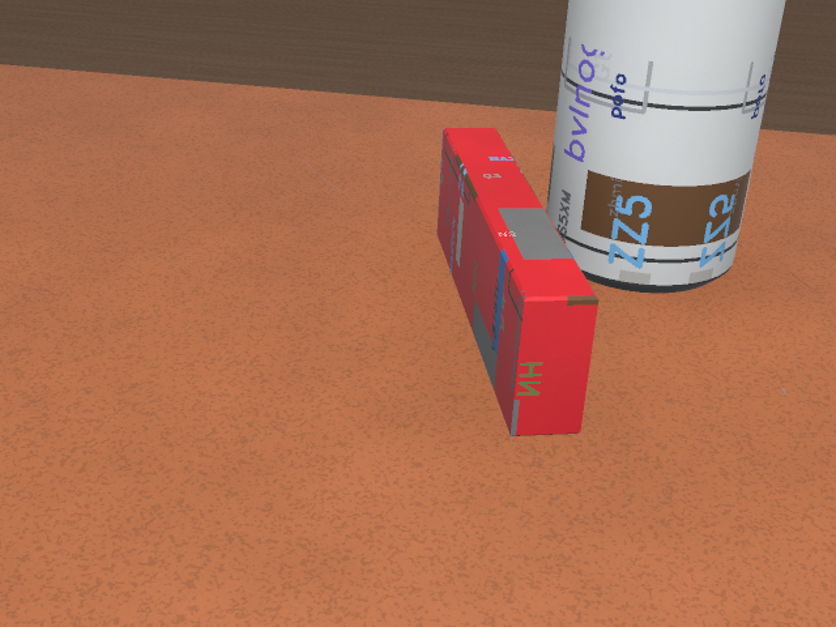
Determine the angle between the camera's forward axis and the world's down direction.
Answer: 62 degrees.
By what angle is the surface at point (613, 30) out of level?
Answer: 90 degrees.
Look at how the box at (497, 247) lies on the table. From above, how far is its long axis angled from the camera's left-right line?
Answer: 82 degrees.
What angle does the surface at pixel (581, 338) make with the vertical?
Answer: 0 degrees.
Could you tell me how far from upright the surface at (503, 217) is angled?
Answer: 90 degrees.
